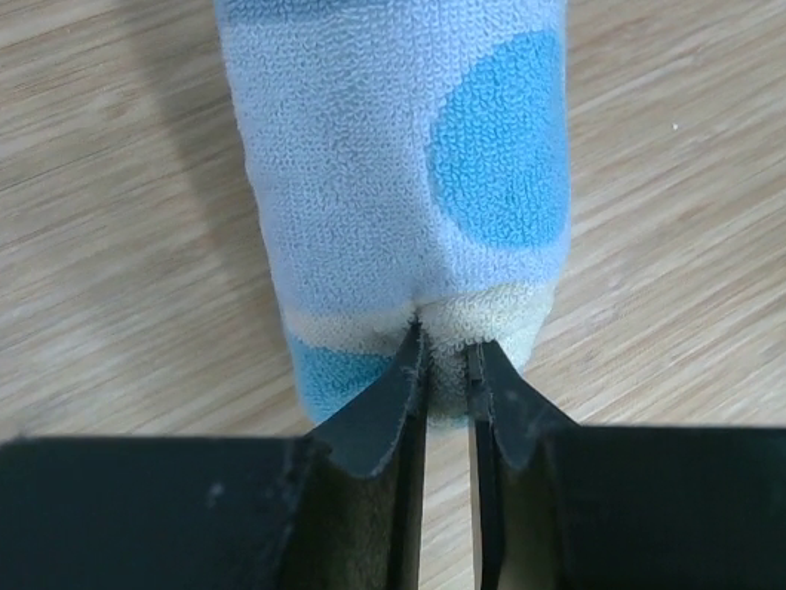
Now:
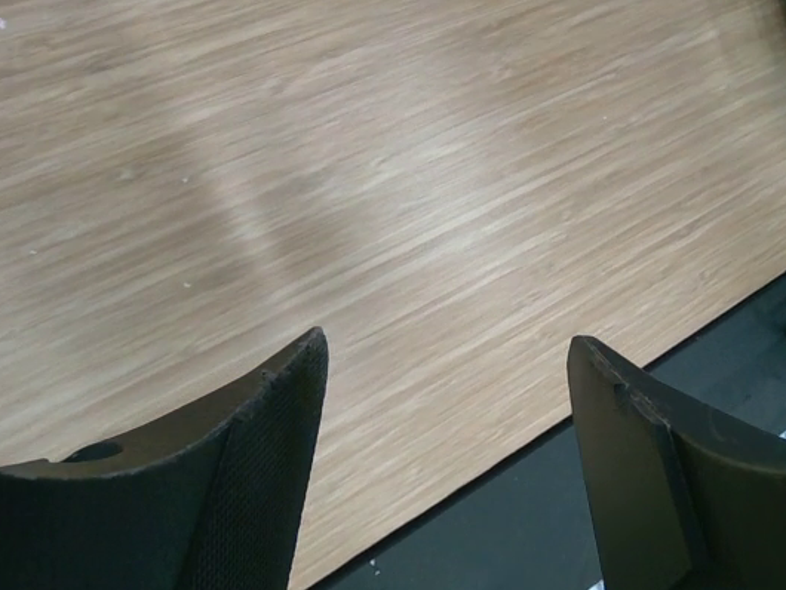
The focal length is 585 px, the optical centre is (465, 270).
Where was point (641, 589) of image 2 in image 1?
on the gripper
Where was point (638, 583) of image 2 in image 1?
on the gripper
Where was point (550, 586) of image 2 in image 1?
out of view
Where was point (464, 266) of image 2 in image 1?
hidden
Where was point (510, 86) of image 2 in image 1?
hidden
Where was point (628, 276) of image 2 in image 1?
[711, 364]
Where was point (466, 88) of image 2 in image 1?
hidden
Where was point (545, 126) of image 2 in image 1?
[578, 146]
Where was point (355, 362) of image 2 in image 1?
hidden
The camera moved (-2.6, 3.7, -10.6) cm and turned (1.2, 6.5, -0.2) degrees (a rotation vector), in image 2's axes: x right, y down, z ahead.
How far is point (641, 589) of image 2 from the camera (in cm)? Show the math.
In image 1: it moves with the camera, so can't triangulate
Depth ≈ 9.2 cm
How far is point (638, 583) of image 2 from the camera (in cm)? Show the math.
In image 1: it moves with the camera, so can't triangulate
Depth ≈ 9.4 cm
